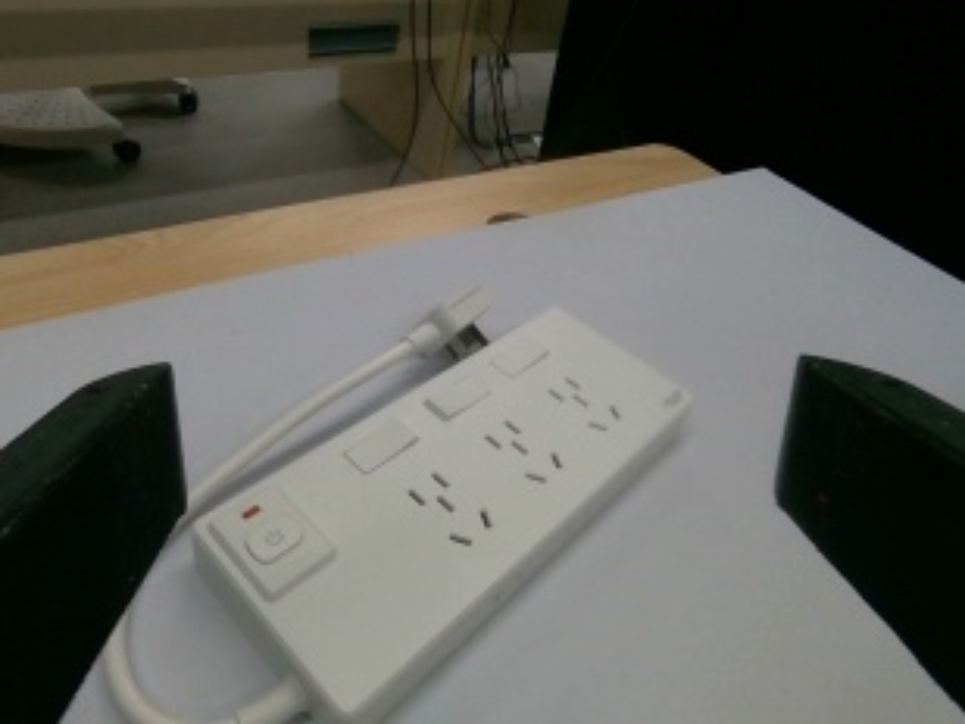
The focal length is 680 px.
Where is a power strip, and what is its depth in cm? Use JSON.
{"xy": [370, 550], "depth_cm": 23.4}
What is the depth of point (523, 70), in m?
1.930
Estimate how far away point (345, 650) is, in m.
0.208
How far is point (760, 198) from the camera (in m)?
0.541
